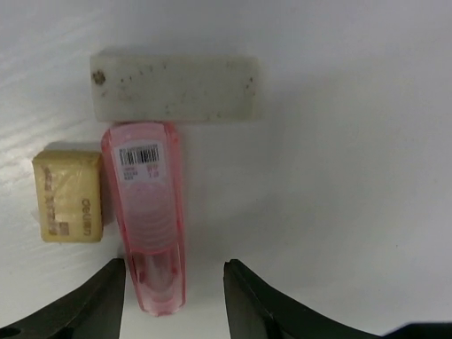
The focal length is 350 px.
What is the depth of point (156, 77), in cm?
11.1
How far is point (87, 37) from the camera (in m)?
0.112
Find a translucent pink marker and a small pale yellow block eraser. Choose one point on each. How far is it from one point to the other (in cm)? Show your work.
Translucent pink marker: pixel (142, 151), depth: about 11.8 cm
Small pale yellow block eraser: pixel (67, 175), depth: about 12.0 cm
Difference in the image plane: about 2.7 cm
Depth difference = 12.0 - 11.8 = 0.2 cm
Straight-line distance = sqrt(difference in the image plane^2 + depth difference^2) = sqrt(2.7^2 + 0.2^2) = 2.7 cm
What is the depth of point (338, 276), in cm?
16.3
